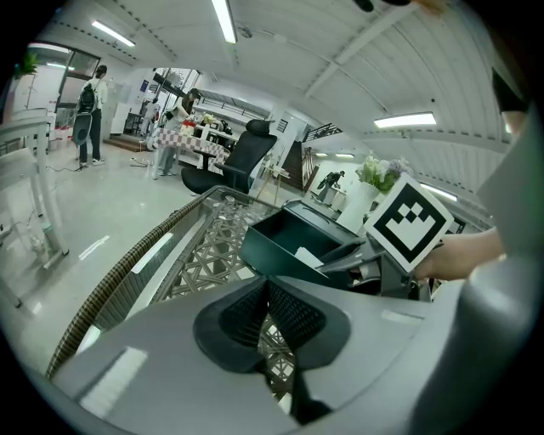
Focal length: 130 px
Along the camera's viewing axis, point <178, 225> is 0.185 meters out.
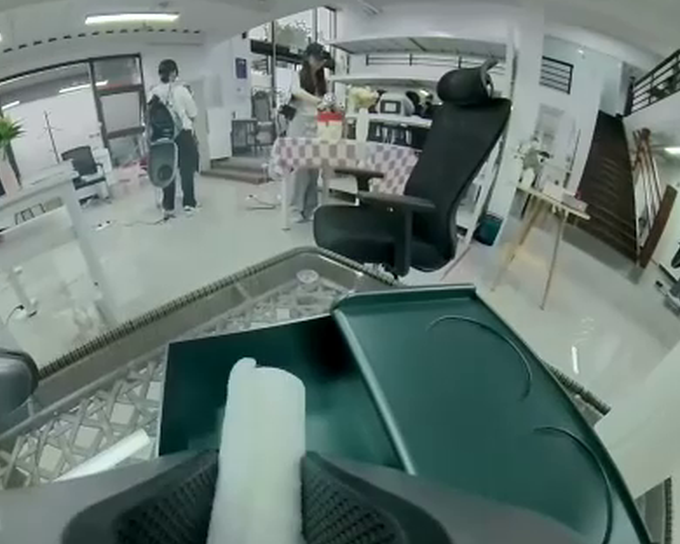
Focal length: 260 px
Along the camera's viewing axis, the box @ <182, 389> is 0.151 meters out.
